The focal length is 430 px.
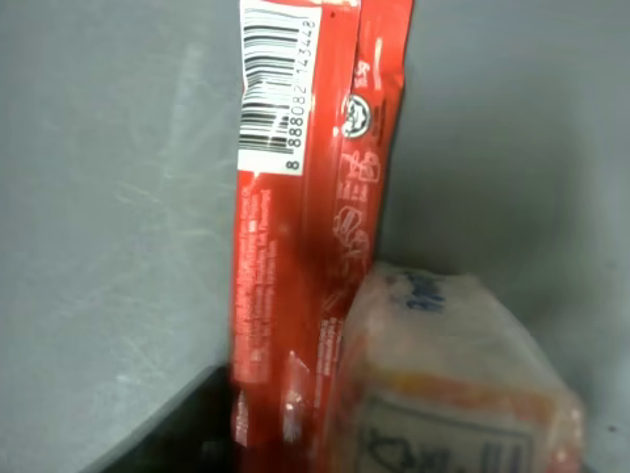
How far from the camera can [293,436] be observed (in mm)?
89

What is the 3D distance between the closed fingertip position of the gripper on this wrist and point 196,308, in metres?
0.036

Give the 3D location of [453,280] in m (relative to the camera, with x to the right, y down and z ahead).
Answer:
(0.030, 0.010, 0.092)

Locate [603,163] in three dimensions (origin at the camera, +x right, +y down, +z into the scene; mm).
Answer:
(63, -16, 89)

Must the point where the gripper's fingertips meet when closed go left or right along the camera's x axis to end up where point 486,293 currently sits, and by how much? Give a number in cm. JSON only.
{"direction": "right", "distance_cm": 3.2}

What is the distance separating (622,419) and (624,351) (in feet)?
0.057

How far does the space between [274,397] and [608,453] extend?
0.272 feet

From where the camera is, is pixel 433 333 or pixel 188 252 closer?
pixel 433 333

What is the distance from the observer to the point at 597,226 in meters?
0.091

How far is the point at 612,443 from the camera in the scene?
9.8cm

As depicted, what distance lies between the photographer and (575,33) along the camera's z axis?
0.277 ft

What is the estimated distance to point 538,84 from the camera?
3.39 inches

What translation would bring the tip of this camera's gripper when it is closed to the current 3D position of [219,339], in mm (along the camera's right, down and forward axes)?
(-27, -11, 3)

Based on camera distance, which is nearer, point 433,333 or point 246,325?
point 433,333

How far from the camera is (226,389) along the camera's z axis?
0.290 ft

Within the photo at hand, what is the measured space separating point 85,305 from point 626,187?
0.123 meters

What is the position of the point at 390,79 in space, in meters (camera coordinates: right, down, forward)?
(0.015, -0.031, 0.083)

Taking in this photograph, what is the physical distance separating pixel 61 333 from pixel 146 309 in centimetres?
2.0

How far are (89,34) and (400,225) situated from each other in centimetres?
7.5

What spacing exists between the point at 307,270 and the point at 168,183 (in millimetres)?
36

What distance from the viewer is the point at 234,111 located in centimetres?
9.0

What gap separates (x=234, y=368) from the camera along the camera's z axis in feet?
0.292

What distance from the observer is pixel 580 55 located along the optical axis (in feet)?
0.279
